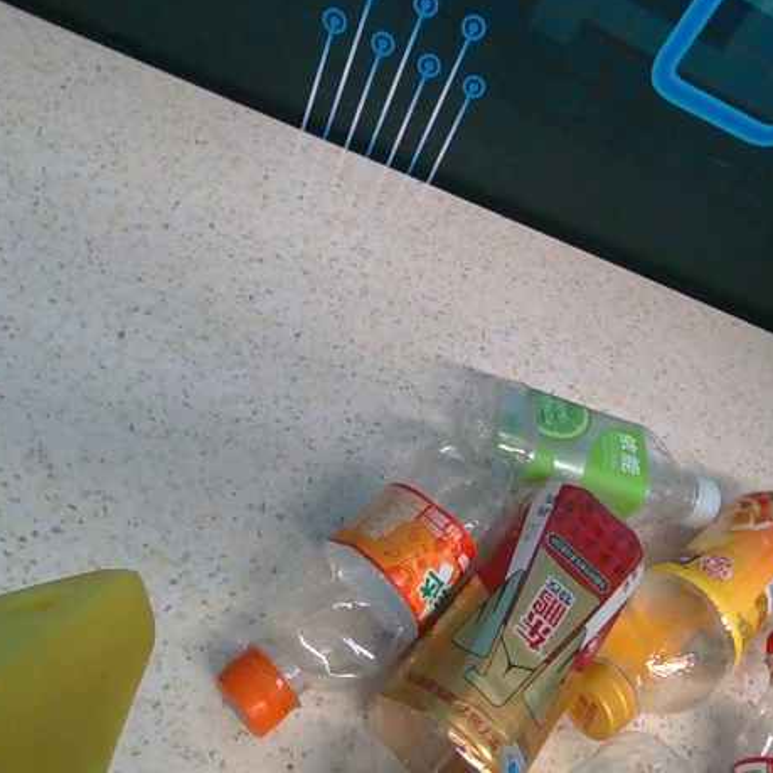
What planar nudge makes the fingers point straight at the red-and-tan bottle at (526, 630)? 22 millimetres to the right, then 144 millimetres down
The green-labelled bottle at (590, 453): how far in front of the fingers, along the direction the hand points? ~229 millimetres
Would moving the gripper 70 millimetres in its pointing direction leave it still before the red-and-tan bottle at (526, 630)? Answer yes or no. yes
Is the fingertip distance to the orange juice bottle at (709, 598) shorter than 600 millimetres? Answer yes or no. yes
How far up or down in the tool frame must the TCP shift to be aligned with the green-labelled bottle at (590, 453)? 130 millimetres down
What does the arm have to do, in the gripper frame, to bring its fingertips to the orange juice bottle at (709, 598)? 117 millimetres to the right, then 176 millimetres down, then 171 millimetres forward
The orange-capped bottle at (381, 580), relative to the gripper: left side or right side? left
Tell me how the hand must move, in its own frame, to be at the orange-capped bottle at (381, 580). 38 millimetres to the left, then 126 millimetres down, then 131 millimetres forward
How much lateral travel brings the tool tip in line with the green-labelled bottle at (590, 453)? 62 millimetres to the right
